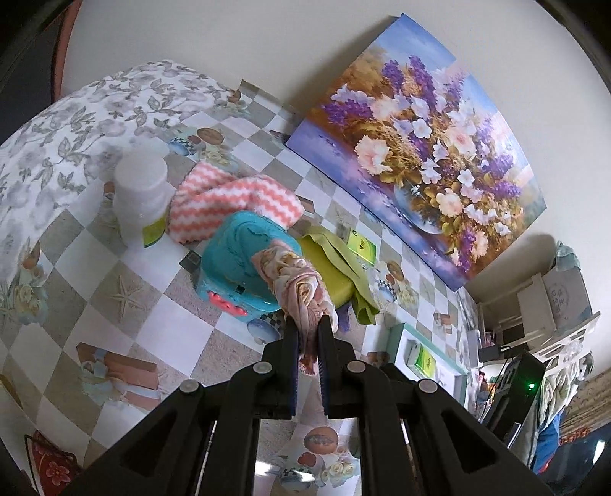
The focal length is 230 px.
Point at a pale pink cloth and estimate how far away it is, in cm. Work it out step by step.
Location: (291, 277)
Opposite edges: (284, 311), (327, 291)
Size in the image = √((327 - 284)² + (311 - 291)²) = 47 px
Real size ≈ 2.7 cm
Depth = focal length × real size / size in the image = 230 × 2.7 / 47 = 13.2 cm
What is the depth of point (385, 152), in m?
0.412
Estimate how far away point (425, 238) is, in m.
0.505
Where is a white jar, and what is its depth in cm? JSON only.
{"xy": [143, 192], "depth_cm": 14.8}
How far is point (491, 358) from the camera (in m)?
0.454
